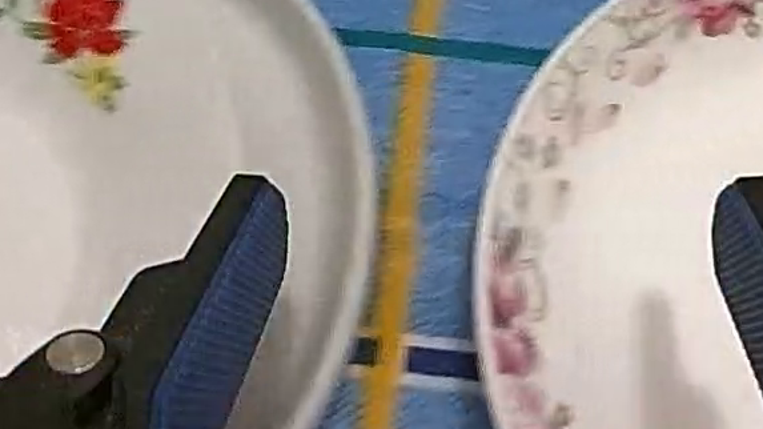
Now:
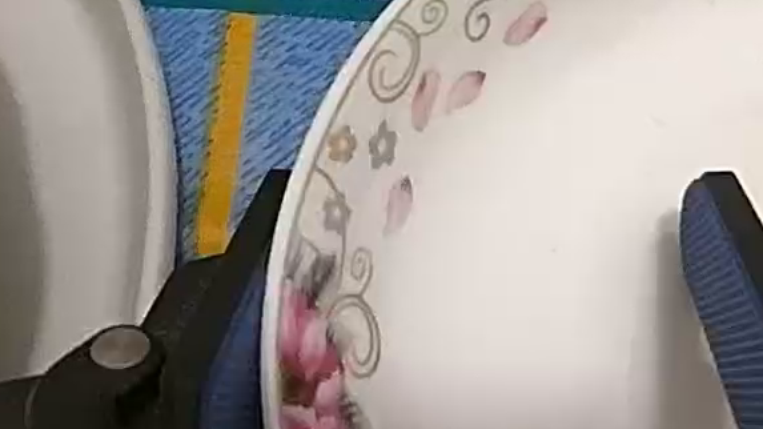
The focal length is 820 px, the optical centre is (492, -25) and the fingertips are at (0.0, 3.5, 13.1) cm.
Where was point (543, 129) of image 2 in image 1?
[662, 149]
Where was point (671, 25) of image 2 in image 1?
[758, 75]
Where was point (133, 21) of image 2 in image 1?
[334, 54]
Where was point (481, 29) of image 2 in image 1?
[618, 72]
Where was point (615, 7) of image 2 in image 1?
[716, 59]
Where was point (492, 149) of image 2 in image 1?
[626, 162]
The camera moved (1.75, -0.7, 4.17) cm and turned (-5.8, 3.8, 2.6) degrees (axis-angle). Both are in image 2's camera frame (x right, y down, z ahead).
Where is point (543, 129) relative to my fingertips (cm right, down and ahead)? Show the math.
In image 1: (662, 149)
Lens distortion: small
With the camera's turn undone = (662, 149) rotated by (5.8, -3.8, -2.6) degrees = (609, 56)
Shift in y = 56 − 129 = -73 px
Pixels from centre = 56 − (-25) = 81 px
Depth = (focal length × move down − pixels from centre × move ahead) / shift = (820 × (-0.7) − 81 × 4.17) / (-73) = (-574 − 337.77) / (-73) = -911.77 / (-73) = 12.5 cm
Right of the camera = (x − centre x) × depth / focal length = (543 − 492) × 12.5 / 820 = 0.8 cm
Down from the camera = (y − centre y) × depth / focal length = (129 − (-25)) × 12.5 / 820 = 2.3 cm
From the fingertips = (right, down, depth) − fingertips = (0.8, 2.3, 12.5) − (0.0, 3.5, 13.1) = (0.8, -1.2, -0.6) cm
Between the fingers? maybe
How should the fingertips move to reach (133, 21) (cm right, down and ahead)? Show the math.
In image 1: (334, 54)
Lens distortion: too large to triangulate
Estimated depth ≈ 13.9 cm
Right of the camera ≈ -6.5 cm
Down from the camera ≈ 0.8 cm
From the fingertips = (right, down, depth) − fingertips = (-6.5, 0.8, 13.9) − (0.0, 3.5, 13.1) = (-6.5, -2.7, 0.8) cm
Between the fingers? no
